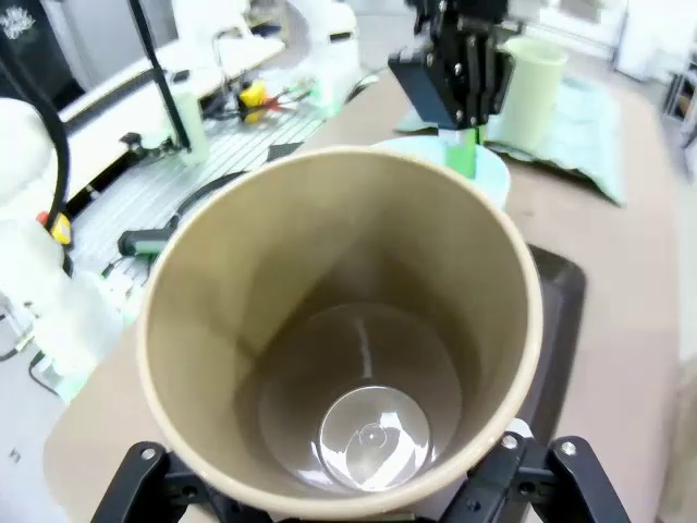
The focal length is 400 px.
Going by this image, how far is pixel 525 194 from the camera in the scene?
503 millimetres

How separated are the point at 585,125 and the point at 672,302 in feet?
1.22

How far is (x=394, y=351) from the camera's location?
6.39 inches

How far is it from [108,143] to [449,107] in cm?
97.8

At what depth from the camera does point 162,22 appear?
8.490 feet

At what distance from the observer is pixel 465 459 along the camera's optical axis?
0.06m

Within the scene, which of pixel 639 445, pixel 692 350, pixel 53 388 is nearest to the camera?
pixel 639 445

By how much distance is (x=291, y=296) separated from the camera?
0.466 ft

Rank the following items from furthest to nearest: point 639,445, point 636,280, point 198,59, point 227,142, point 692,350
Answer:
point 692,350
point 198,59
point 227,142
point 636,280
point 639,445

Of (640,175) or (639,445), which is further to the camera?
(640,175)

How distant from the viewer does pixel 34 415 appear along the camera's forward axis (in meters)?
1.10

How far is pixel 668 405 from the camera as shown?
306 mm

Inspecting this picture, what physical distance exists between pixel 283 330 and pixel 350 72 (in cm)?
89.9

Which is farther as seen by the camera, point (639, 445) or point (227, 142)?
point (227, 142)

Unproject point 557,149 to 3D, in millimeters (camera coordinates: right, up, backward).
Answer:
(325, 193, -553)

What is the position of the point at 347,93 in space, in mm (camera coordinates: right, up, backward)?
(-13, 441, -916)

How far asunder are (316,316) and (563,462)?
10.3 cm

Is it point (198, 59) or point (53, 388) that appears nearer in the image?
point (53, 388)

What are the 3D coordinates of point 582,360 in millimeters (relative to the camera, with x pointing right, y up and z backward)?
(235, -91, -352)

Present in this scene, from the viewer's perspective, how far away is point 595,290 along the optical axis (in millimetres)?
400

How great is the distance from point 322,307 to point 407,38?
3681 mm

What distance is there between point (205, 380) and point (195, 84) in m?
1.16

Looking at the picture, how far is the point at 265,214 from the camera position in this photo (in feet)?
0.39
